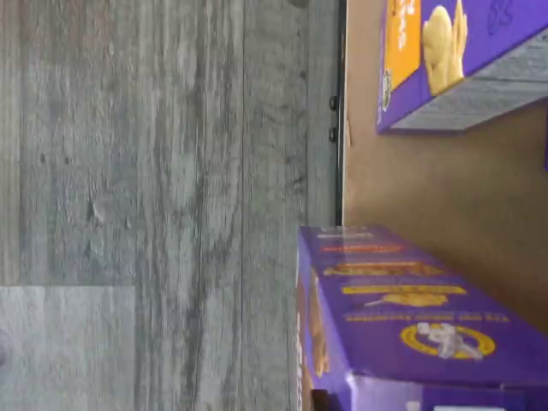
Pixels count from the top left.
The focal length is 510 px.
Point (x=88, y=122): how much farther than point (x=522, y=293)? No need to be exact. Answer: ~56 mm.
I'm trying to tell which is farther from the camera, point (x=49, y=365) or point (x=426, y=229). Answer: Point (x=49, y=365).
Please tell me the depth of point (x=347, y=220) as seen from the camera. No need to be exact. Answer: ~317 mm.
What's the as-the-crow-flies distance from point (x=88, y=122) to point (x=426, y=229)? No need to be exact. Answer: ~246 mm.
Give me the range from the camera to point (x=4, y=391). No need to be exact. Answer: ~371 mm.
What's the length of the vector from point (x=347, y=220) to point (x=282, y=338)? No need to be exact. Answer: ~117 mm.
